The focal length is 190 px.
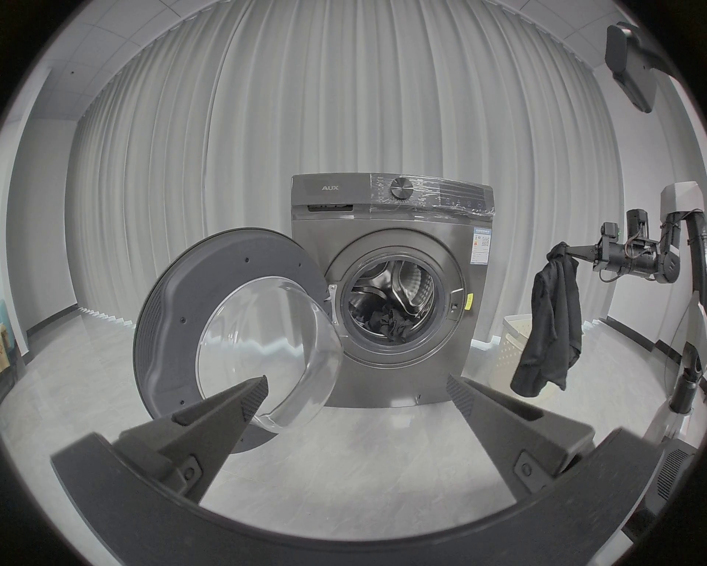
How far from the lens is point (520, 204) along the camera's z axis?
0.828 m

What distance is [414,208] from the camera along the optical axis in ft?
1.563

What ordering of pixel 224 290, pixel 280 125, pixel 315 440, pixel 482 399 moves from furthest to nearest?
1. pixel 280 125
2. pixel 315 440
3. pixel 224 290
4. pixel 482 399

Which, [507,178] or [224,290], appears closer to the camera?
[224,290]

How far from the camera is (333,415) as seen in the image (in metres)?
0.675

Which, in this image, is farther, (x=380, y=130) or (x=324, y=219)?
(x=380, y=130)

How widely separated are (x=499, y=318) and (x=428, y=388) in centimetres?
77.2

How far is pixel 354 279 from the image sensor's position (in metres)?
0.545

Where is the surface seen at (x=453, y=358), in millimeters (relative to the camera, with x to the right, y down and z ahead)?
(370, 279, 622)

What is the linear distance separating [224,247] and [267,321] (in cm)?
14.6

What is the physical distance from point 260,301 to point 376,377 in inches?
20.60

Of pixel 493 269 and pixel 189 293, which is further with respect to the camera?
pixel 493 269

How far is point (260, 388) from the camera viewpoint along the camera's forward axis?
87 mm

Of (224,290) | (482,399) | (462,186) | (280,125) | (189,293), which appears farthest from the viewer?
(280,125)

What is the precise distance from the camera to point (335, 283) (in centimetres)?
55.7

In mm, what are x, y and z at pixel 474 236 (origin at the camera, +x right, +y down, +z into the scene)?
(360, -137, 498)

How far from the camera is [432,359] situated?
62.1cm

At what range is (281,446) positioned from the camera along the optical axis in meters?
0.522

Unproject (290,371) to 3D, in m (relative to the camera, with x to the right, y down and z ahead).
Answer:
(-0.135, 0.193, 0.380)

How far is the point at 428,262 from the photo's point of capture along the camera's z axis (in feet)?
1.743

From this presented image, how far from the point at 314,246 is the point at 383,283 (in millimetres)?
431

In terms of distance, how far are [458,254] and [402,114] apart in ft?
2.610

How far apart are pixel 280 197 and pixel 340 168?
340mm
